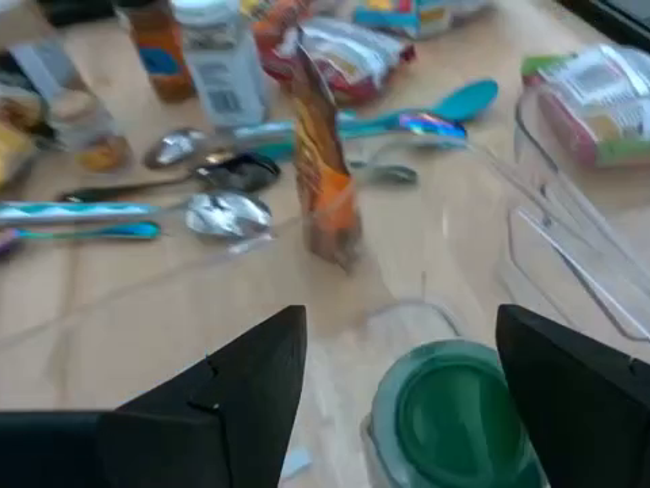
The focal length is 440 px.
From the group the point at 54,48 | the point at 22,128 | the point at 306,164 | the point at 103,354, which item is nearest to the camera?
the point at 306,164

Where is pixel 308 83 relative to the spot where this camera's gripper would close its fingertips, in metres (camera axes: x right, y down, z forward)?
(-0.027, -0.095, 0.099)

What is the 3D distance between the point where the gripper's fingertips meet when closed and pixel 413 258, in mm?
173

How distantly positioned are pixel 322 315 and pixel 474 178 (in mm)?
153

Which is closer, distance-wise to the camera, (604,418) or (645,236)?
(604,418)

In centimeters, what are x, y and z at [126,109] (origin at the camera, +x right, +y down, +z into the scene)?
(-18.4, -12.6, 42.1)

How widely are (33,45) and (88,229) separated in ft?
0.46

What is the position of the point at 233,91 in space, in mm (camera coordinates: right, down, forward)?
(-69, -116, 339)

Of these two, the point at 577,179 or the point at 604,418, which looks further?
the point at 577,179

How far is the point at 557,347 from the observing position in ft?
0.25

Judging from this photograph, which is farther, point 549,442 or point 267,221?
point 267,221

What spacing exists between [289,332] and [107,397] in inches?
7.97

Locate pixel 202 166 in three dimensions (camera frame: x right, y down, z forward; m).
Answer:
(-0.093, -0.059, 0.341)

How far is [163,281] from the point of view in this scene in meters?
0.29

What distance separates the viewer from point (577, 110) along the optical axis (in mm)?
292

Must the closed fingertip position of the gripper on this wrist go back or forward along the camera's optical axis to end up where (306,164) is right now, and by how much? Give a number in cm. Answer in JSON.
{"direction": "forward", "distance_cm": 12.7}

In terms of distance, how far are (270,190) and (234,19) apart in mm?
120

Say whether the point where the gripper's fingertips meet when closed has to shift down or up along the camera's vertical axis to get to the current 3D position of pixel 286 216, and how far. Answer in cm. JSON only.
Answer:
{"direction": "up", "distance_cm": 3.8}

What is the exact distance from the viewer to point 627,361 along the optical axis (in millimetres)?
69

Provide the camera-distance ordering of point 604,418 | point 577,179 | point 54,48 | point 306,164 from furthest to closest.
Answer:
1. point 54,48
2. point 577,179
3. point 306,164
4. point 604,418

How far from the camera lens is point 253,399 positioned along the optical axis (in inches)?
2.75

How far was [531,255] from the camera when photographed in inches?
10.47

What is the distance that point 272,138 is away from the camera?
1.171 ft

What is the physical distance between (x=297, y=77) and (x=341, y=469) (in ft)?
0.62

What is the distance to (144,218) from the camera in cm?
32.0

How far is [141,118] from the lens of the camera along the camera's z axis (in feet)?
1.34

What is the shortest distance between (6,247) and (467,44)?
0.43m
